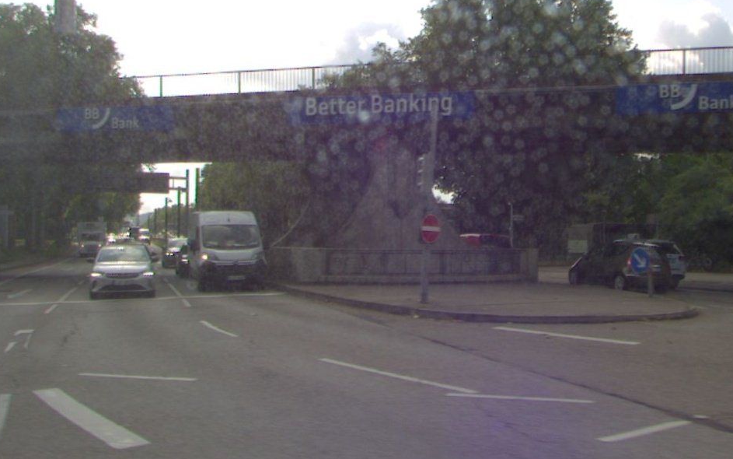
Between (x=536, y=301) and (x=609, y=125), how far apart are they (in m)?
10.7

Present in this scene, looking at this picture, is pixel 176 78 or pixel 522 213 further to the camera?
pixel 522 213

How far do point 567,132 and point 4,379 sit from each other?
23.2 m

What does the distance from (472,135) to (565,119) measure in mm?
4080

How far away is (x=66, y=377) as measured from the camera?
29.4 ft

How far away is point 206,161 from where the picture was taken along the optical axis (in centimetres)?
3963

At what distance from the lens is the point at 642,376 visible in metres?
8.33

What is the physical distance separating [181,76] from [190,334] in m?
18.3

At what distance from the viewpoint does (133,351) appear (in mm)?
11003

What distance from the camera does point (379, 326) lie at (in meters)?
14.1

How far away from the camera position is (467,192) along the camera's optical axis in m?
60.6

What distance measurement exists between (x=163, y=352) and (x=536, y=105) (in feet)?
60.1

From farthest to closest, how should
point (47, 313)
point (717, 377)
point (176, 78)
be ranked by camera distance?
point (176, 78) > point (47, 313) > point (717, 377)

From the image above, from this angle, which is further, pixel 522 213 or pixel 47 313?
pixel 522 213

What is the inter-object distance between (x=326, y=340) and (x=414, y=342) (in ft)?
4.59

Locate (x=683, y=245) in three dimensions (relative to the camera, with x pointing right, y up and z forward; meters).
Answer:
(16.83, -0.81, 39.28)

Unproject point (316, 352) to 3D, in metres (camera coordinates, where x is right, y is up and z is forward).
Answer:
(-0.67, -1.64, 10.68)

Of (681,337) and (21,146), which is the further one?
(21,146)

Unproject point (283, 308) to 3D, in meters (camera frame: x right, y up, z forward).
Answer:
(-1.89, -1.76, 17.92)

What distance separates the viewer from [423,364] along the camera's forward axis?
31.3 ft

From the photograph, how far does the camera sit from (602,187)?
65.2m

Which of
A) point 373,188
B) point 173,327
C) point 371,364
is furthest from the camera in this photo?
point 373,188

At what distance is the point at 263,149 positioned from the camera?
3357 cm
